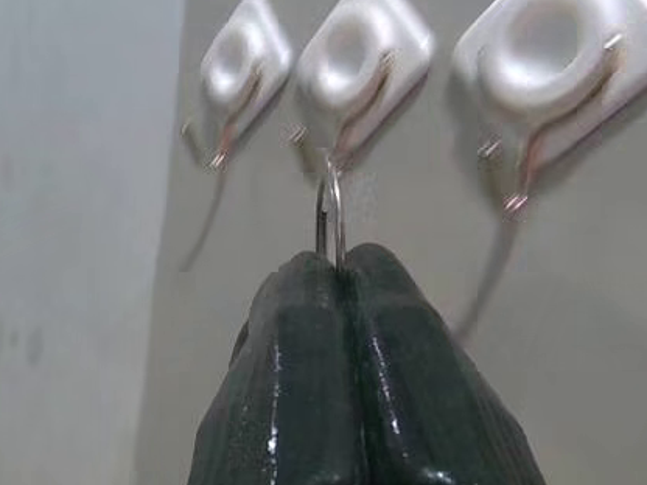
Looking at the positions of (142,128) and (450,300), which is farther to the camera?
(142,128)

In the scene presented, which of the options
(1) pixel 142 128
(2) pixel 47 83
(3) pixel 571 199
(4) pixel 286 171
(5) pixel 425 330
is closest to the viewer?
(5) pixel 425 330

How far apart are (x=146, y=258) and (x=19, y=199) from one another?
7.39 inches

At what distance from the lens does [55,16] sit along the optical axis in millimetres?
381

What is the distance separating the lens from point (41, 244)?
397mm

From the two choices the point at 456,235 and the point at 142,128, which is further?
the point at 142,128

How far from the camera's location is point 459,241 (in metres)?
0.171

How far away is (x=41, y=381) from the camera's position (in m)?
0.397

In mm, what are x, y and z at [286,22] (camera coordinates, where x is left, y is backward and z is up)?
(13, -218, 76)

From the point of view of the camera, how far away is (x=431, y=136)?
0.176 meters

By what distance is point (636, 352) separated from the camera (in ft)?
0.458

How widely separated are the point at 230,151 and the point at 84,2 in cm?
17.5

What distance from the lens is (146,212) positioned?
0.976 feet

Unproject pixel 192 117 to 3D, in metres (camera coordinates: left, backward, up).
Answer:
(0.057, -0.267, 0.054)

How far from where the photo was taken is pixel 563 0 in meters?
0.145

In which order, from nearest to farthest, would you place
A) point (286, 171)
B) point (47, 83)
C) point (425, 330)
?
point (425, 330), point (286, 171), point (47, 83)

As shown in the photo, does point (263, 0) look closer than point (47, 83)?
Yes

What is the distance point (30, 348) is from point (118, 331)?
13.5cm

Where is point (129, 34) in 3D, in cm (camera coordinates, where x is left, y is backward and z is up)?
(9.7, -31.0, 10.4)

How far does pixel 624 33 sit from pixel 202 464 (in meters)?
0.123

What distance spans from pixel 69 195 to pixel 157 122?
4.31 inches

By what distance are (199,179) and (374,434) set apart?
0.212 metres

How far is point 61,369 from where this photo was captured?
0.374 metres
